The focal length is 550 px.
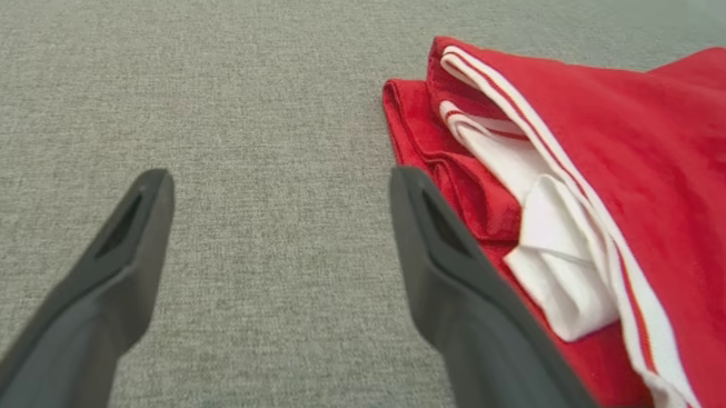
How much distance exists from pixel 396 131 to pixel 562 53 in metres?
0.127

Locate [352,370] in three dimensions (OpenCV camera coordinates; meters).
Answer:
(-0.003, 0.045, 0.158)

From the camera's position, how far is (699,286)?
17.8 cm

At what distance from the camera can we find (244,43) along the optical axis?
25.7cm

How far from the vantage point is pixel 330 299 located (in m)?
0.170

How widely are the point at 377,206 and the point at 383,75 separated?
84 mm

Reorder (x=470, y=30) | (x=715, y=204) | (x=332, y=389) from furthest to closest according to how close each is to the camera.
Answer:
(x=470, y=30) > (x=715, y=204) > (x=332, y=389)

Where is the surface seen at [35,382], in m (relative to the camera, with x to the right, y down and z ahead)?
(-0.038, 0.021, 0.061)

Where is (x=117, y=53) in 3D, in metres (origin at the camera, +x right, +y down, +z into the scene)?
(-0.114, -0.070, 0.235)

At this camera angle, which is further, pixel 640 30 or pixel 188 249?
pixel 640 30

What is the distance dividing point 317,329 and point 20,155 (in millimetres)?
124

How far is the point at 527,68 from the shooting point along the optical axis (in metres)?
0.223

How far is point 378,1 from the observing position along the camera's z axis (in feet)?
1.034

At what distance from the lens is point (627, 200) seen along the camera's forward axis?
0.622 ft

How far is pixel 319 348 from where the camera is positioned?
0.159m

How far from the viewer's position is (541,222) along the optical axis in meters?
0.177

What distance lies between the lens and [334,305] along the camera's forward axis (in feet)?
0.555

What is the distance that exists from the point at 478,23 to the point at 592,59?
0.059 meters

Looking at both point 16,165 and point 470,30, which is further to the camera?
point 470,30

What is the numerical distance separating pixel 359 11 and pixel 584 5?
142 millimetres

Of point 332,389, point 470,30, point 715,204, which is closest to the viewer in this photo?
point 332,389

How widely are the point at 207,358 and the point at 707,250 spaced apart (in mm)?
149

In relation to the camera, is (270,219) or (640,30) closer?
(270,219)
